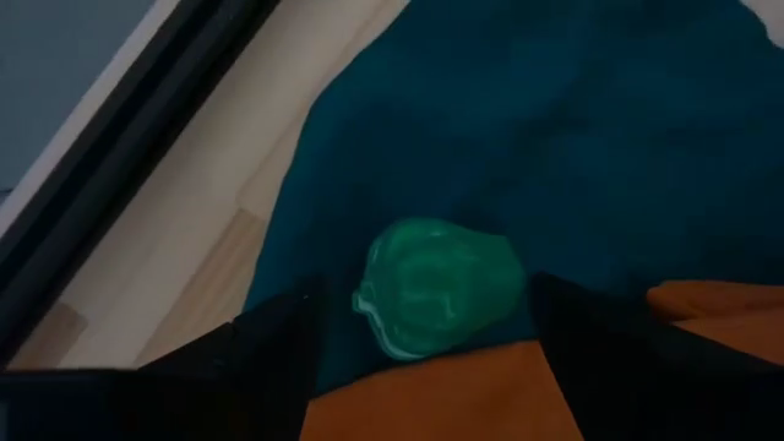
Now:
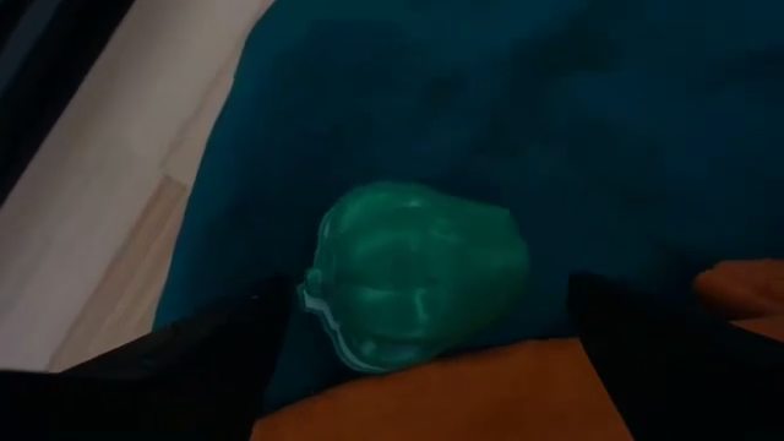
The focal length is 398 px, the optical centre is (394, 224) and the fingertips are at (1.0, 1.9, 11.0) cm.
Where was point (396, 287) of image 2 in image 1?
[430, 295]
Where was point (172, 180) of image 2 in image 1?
[244, 211]
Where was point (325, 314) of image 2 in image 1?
[373, 314]
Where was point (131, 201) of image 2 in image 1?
[212, 226]
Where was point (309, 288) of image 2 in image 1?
[362, 295]
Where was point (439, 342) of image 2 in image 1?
[456, 336]
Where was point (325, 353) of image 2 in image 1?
[369, 345]
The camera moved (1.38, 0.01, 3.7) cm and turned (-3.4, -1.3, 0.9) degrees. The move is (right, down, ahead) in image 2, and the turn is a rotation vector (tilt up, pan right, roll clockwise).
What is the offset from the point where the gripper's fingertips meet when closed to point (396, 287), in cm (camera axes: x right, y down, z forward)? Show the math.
Match in image 1: (430, 295)
Lens distortion: small
Corrected for the turn = (430, 295) rotated by (3.4, 1.3, -0.9) degrees = (440, 270)
Shift in x = 440 − 396 = 44 px
Pixels from centre = 440 − 394 = 46 px
Depth = (focal length × move right − pixels from centre × move ahead) / shift = (398 × 1.38 − 46 × 3.7) / 44 = (549.24 − 170.2) / 44 = 379.04 / 44 = 8.6 cm
Right of the camera = (x − centre x) × depth / focal length = (396 − 394) × 8.6 / 398 = 0.0 cm
Down from the camera = (y − centre y) × depth / focal length = (287 − 224) × 8.6 / 398 = 1.4 cm
Offset = (right, down, depth) − fingertips = (0.0, 1.4, 8.6) − (1.0, 1.9, 11.0) = (-1.0, -0.5, -2.4) cm
Between the fingers? maybe
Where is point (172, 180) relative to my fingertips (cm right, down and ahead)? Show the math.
Match in image 1: (244, 211)
Lens distortion: small
Corrected for the turn = (244, 211) rotated by (3.4, 1.3, -0.9) degrees = (253, 190)
Shift in x = 253 − 172 = 81 px
Pixels from centre = 253 − 394 = -141 px
Depth = (focal length × move right − pixels from centre × move ahead) / shift = (398 × 1.38 − (-141) × 3.7) / 81 = (549.24 − (-521.7)) / 81 = 1070.94 / 81 = 13.2 cm
Right of the camera = (x − centre x) × depth / focal length = (172 − 394) × 13.2 / 398 = -7.4 cm
Down from the camera = (y − centre y) × depth / focal length = (180 − 224) × 13.2 / 398 = -1.5 cm
Offset = (right, down, depth) − fingertips = (-7.4, -1.5, 13.2) − (1.0, 1.9, 11.0) = (-8.4, -3.4, 2.2) cm
Between the fingers? no
